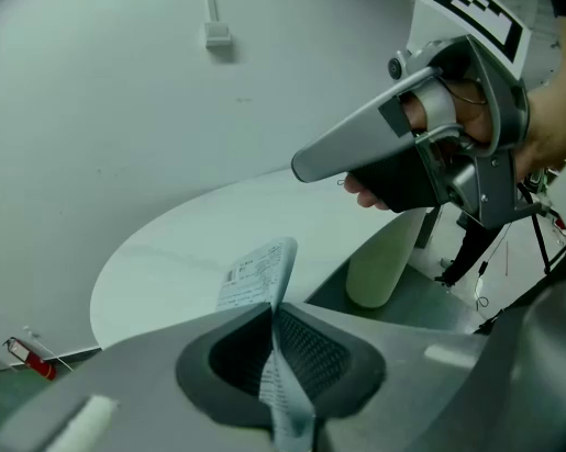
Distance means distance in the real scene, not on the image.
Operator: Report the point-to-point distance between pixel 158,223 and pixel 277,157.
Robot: 0.532 meters.
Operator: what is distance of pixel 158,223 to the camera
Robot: 0.432 meters.
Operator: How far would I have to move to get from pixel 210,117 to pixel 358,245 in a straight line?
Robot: 0.607 meters.
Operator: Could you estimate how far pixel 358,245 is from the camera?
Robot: 0.271 meters.
